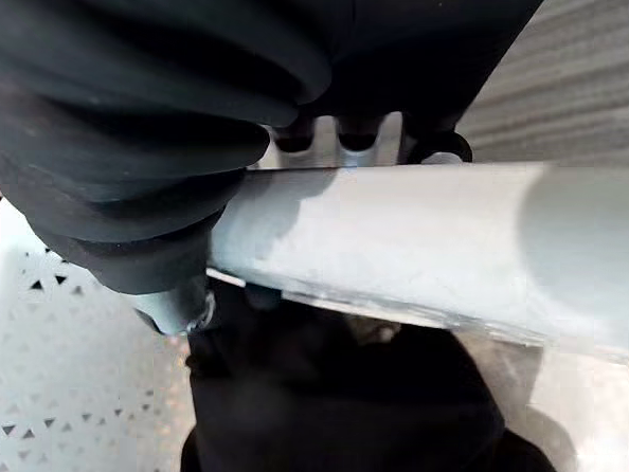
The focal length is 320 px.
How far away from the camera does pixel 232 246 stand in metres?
0.090

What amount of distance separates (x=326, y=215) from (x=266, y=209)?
0.018 metres

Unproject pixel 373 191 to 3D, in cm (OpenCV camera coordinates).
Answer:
(1.3, -1.0, 7.1)

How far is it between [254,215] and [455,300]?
53mm

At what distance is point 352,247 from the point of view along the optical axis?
0.071 m

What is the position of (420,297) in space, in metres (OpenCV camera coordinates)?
(0.023, 0.013, 0.067)

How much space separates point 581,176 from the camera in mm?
55

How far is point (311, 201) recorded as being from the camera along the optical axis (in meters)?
0.077

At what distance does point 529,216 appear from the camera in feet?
0.180

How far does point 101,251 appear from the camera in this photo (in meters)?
0.062

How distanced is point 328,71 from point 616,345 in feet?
0.220

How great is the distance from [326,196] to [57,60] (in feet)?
0.171

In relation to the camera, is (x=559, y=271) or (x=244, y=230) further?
(x=244, y=230)

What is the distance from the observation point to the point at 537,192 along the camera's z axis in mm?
56

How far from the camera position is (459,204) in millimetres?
61

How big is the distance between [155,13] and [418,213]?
0.052 m

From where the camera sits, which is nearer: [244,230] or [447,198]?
[447,198]

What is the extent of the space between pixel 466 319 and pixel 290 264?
4.1 centimetres

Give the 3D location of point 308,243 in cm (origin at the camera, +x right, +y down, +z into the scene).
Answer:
(-0.1, 0.2, 7.7)

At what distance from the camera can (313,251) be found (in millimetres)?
76
